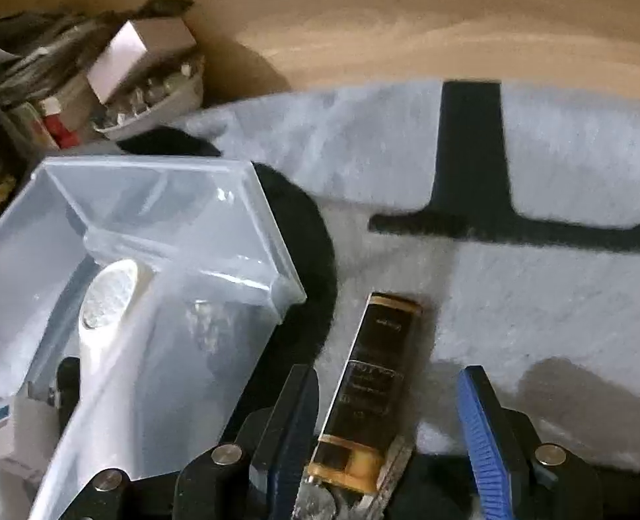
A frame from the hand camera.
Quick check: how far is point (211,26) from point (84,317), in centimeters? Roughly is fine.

Estimated: 28cm.

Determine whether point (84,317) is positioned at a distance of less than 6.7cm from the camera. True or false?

False

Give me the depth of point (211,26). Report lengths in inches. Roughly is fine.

That's 12in.

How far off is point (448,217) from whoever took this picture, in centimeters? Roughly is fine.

Maybe 19cm.

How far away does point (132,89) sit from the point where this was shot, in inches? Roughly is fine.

Its depth is about 11in.

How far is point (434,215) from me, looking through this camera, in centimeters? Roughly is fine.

The depth is 20cm.

